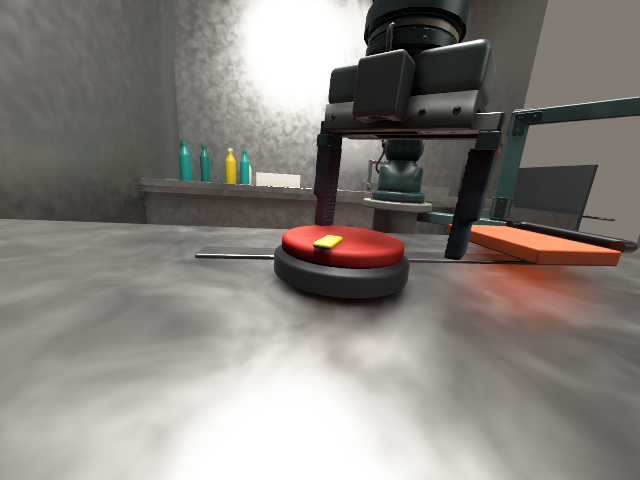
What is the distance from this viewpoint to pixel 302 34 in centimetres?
210.6

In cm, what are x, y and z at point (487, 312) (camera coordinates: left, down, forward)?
(-11.1, 4.8, 16.6)

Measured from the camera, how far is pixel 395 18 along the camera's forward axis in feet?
0.524

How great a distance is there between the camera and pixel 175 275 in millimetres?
192

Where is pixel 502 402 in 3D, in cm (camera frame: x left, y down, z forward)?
(-7.0, 6.2, 9.6)

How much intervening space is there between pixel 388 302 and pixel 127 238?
29.1cm

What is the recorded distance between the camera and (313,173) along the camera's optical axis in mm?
2338

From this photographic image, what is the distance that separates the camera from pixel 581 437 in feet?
0.275

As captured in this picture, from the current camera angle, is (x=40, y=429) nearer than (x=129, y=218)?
Yes

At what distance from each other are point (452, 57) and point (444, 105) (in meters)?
0.026

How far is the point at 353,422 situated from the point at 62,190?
1.453m

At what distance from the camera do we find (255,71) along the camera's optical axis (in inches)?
81.96

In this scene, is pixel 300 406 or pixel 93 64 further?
pixel 93 64

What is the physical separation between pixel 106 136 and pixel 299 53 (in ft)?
5.388

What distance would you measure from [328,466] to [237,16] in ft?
9.101

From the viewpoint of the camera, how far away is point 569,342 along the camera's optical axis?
0.138 m

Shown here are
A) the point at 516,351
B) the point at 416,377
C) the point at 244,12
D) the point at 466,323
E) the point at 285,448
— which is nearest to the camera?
the point at 285,448

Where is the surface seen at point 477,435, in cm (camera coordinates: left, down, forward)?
(-5.2, 6.4, 8.2)

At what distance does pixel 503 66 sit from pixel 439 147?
0.950m

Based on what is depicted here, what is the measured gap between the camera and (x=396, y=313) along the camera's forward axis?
15.7 centimetres

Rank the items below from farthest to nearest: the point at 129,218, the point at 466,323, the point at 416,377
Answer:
the point at 129,218 > the point at 466,323 > the point at 416,377

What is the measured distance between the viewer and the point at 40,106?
92.9 centimetres

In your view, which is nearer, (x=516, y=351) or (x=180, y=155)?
(x=516, y=351)
